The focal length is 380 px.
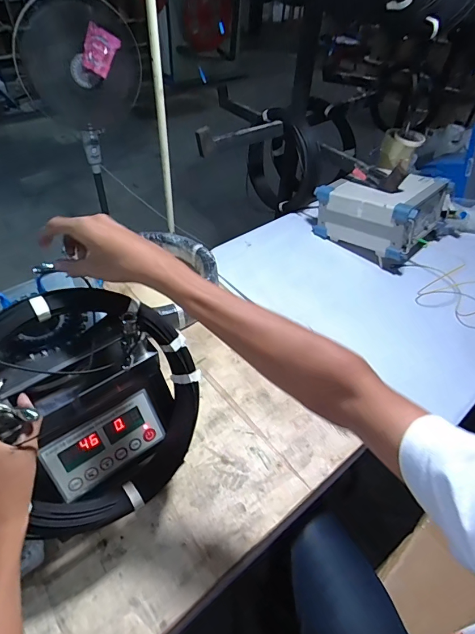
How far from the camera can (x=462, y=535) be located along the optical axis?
268mm

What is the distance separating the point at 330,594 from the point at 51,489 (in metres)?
0.44

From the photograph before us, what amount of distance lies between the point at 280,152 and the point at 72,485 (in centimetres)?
124.1

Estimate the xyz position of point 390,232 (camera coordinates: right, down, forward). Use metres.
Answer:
(0.409, -0.225, 1.017)

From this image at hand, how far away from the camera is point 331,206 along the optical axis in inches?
43.81

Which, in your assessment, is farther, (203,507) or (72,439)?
(203,507)

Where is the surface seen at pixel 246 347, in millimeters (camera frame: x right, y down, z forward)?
(9, 33, 412)

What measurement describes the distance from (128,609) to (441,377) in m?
0.84

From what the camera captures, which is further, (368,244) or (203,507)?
(368,244)

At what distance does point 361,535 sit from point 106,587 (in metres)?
1.16

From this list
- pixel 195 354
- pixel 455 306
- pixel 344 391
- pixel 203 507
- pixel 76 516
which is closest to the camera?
pixel 344 391

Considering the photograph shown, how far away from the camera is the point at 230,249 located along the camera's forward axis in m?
1.16

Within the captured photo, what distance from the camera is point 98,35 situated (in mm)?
1306

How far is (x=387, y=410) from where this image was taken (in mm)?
355

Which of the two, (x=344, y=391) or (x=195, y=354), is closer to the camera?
(x=344, y=391)

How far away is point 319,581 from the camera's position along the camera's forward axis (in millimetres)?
602

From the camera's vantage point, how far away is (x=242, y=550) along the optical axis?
1.888 feet

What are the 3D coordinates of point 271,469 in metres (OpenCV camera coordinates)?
(0.059, 0.263, 0.658)

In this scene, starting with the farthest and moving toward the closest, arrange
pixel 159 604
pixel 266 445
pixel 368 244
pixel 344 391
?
pixel 368 244, pixel 266 445, pixel 159 604, pixel 344 391

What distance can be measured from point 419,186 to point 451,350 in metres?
0.48

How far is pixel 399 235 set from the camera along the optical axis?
1006mm

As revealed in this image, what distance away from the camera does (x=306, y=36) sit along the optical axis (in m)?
1.01

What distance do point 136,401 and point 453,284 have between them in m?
0.94
